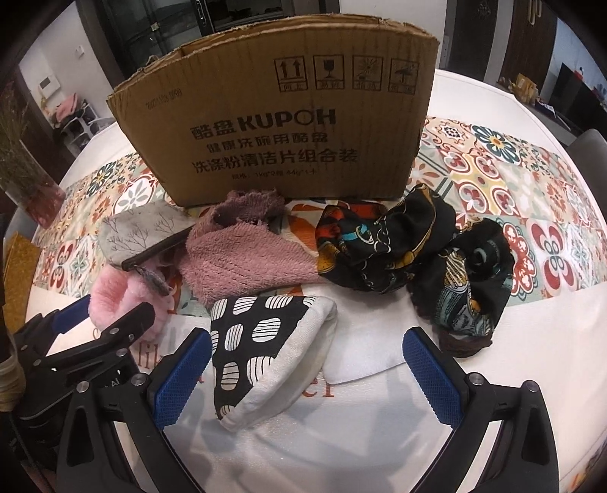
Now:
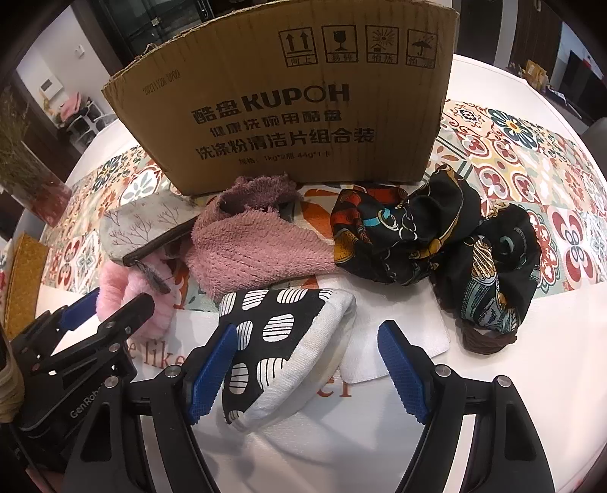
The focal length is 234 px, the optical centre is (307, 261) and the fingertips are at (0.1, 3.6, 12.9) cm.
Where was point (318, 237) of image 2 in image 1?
[304, 249]
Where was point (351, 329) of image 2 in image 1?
[333, 333]
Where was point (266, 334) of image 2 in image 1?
[255, 336]
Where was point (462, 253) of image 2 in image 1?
[435, 264]
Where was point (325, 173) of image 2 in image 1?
[311, 190]
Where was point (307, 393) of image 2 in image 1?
[292, 392]
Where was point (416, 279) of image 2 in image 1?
[393, 288]
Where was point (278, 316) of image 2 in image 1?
[266, 319]
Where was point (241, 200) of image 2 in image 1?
[233, 213]
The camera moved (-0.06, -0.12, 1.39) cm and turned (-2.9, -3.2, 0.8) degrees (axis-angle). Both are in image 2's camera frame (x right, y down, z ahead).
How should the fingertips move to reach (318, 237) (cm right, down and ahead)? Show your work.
Match in image 1: (304, 249)
Lens distortion: small
Corrected for the turn = (304, 249) rotated by (2.9, 3.2, -0.8) degrees = (317, 237)
Parallax in x = 317 − 318 = -1 px, too small to triangulate
Depth ≈ 16.3 cm
Right of the camera = (x − centre x) × depth ÷ focal length = (318 − 307) × 16.3 ÷ 234 = 0.8 cm
Down from the camera = (y − centre y) × depth ÷ focal length = (237 − 261) × 16.3 ÷ 234 = -1.7 cm
From the fingertips = (right, down, depth) − fingertips = (0.8, -1.7, 16.3) − (0.1, 3.6, 12.9) = (0.7, -5.3, 3.4) cm
Between the fingers? no
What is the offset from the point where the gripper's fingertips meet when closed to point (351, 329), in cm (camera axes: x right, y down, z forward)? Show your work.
Match in image 1: (333, 333)
Lens distortion: small
Corrected for the turn = (333, 333) rotated by (2.9, 3.2, -0.8) degrees = (347, 320)
Parallax in y = 320 − 329 = -9 px, too small to triangulate
Depth ≈ 14.0 cm
Right of the camera ≈ 2.8 cm
Down from the camera ≈ 4.2 cm
From the fingertips = (right, down, depth) − fingertips = (2.8, 4.2, 14.0) − (0.1, 3.6, 12.9) = (2.7, 0.6, 1.1) cm
Between the fingers? maybe
